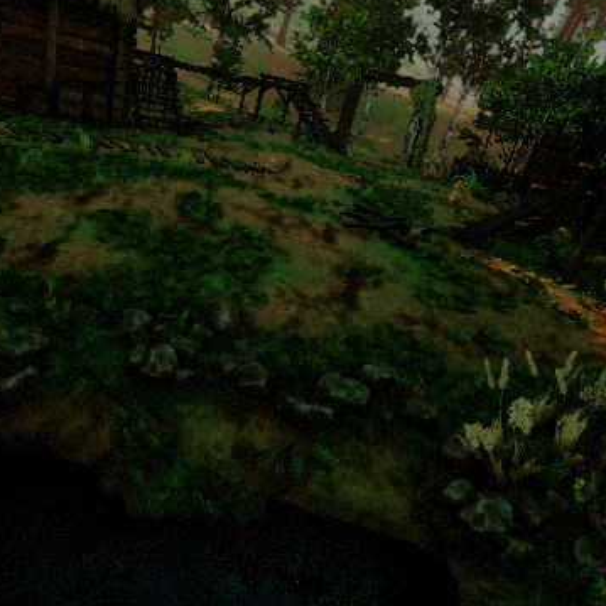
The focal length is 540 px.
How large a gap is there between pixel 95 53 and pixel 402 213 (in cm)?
1011

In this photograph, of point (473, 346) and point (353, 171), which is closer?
point (473, 346)

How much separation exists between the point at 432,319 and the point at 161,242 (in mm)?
4038

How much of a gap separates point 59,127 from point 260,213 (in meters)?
7.15

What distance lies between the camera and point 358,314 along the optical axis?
7.60m

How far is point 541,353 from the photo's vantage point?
24.2 feet

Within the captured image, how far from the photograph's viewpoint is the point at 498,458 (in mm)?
4673

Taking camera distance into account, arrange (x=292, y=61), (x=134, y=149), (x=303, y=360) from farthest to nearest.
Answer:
(x=292, y=61) → (x=134, y=149) → (x=303, y=360)

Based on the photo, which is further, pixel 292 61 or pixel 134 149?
pixel 292 61

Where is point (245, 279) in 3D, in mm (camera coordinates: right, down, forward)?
(-833, -319, 7607)

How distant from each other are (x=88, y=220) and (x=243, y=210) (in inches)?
118

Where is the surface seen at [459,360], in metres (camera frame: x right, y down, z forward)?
(1.92, 0.74, 7.02)

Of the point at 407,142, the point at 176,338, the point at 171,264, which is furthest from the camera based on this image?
the point at 407,142

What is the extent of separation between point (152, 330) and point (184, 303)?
989 mm

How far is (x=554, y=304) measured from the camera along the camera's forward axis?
8.51m

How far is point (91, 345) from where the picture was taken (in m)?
5.47

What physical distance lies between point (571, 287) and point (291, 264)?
184 inches

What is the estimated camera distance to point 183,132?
18.1 m

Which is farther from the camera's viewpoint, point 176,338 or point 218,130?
point 218,130

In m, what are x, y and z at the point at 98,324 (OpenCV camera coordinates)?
(-2.29, 0.24, 5.80)

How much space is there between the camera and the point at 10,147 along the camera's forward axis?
10.0 m

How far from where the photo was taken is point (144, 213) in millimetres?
9007

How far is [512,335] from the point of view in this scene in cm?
770
